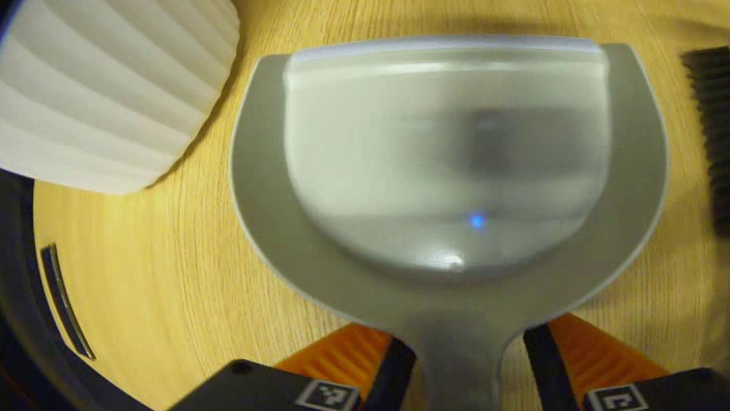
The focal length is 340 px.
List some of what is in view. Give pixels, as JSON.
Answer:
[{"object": "dustpan", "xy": [448, 149]}]

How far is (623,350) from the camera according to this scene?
74mm

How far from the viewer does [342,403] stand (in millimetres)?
70

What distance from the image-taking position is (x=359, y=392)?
3.16 inches

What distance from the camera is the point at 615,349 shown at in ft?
0.248

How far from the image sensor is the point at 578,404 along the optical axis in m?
0.058

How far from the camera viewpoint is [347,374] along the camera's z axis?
0.091 m

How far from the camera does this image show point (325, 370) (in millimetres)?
93

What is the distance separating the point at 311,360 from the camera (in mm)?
99
